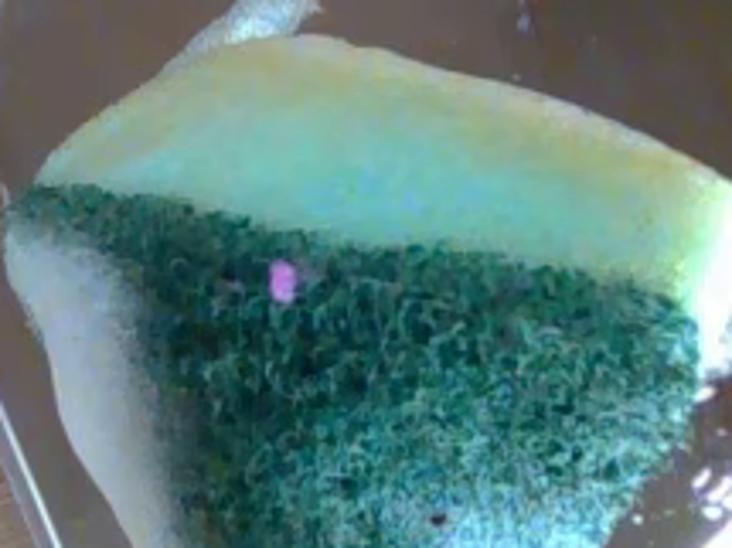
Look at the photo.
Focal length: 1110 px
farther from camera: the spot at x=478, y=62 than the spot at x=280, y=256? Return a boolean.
True
